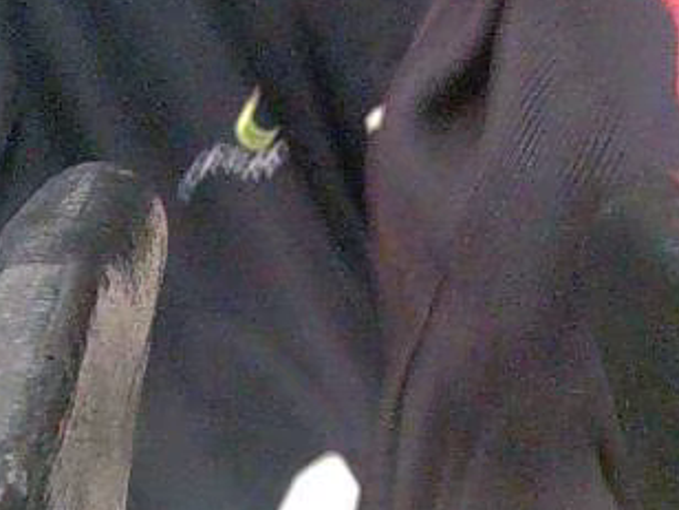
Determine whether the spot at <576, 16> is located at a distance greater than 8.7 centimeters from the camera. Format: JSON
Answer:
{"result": true}
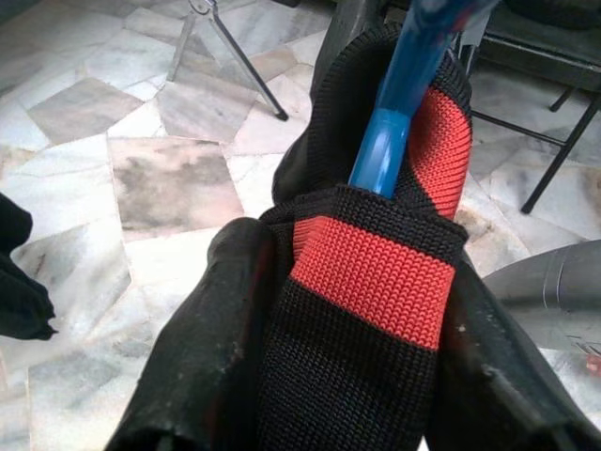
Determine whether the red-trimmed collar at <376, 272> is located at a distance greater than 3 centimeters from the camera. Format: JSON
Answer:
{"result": true}
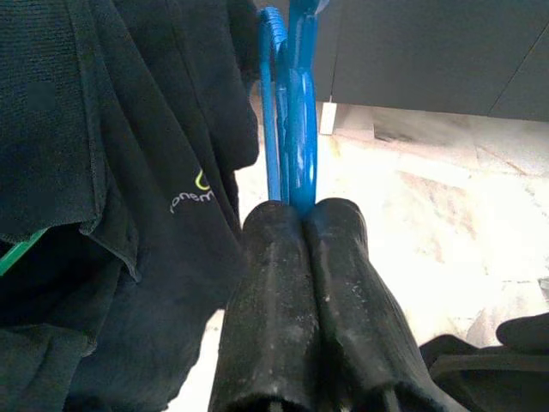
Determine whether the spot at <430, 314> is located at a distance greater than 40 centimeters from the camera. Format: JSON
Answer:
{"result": true}
